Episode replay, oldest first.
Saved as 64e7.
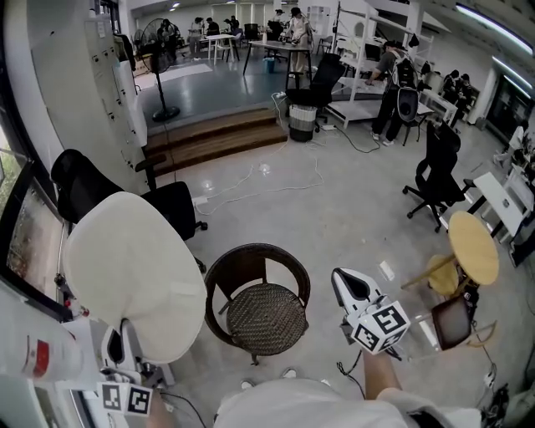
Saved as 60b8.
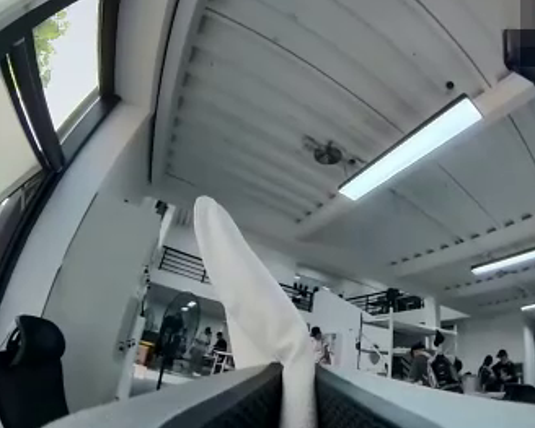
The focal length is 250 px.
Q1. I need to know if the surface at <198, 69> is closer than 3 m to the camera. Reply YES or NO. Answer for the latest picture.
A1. YES

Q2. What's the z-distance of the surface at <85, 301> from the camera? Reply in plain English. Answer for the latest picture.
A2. Roughly 1.08 m from the viewpoint.

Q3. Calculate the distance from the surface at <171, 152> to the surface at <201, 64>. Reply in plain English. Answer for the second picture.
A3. Around 1.09 m, point to point.

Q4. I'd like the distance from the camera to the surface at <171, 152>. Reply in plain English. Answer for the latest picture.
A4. Its depth is about 2.51 m.

